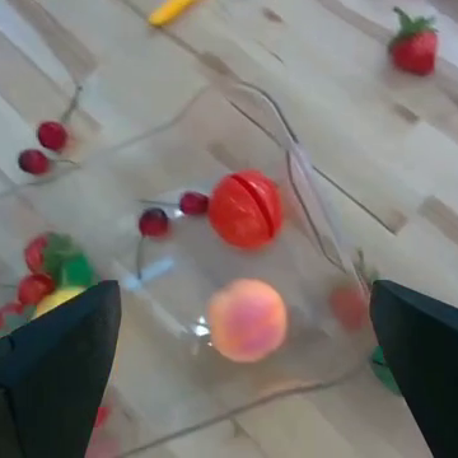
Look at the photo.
Rotating the picture 90 degrees counterclockwise, which would sit farther right, the pale peach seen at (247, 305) or the strawberry seen at (414, 45)?
the pale peach
Printing this photo line by line beginning at the top, would the strawberry seen at (414, 45) start printing later than the pale peach?
no
Wedging a spacer between the strawberry seen at (414, 45) and the pale peach, should it be placed just right or left of the strawberry seen at (414, 45) in the image?
left
If this photo were flipped left-to-right, on which side would the strawberry seen at (414, 45) appear, left or right?
left
